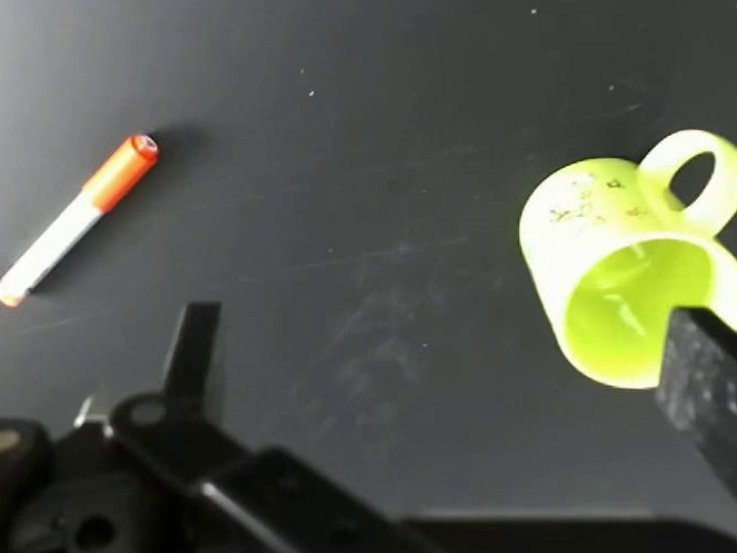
How far into the scene is the point at [321, 546], counting from the camera? Answer in cm.
=> 8.4
I need to know which is nearer the camera, the point at [482, 70] or the point at [90, 539].
=> point at [90, 539]
So how far away from us is the point at [141, 428] in this picture? Answer in cm.
=> 11.0
What depth does the camera see the point at [541, 424] at? Answer in cm.
=> 54.8
How far into the scene is the point at [459, 280], counting from the camera? Answer in cm.
=> 49.4
Looking at this photo, what's the depth of the point at [437, 84]? Answer in cm.
=> 43.5
Find the distance between the point at [90, 539] and the point at [437, 84]. Answer in cm.
=> 35.9
Give me the direct distance from the point at [459, 280] to the point at [141, 428]. Answer in cm.
=> 39.4
